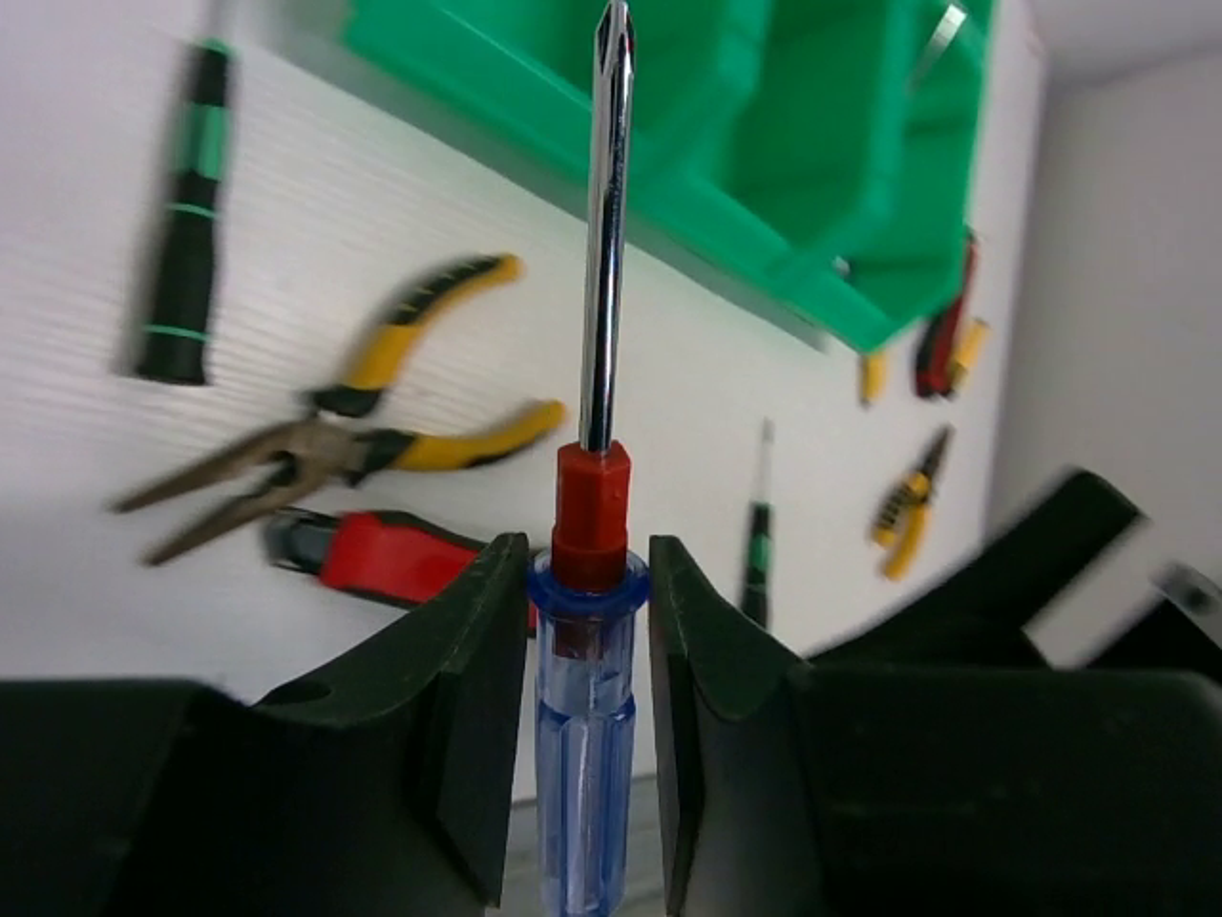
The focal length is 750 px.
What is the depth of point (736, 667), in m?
0.081
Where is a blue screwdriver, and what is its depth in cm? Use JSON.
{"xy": [587, 583], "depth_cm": 13.1}
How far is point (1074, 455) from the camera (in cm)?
75.9
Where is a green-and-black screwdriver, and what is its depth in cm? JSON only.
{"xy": [176, 333], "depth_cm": 20.3}
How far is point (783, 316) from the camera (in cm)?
44.8
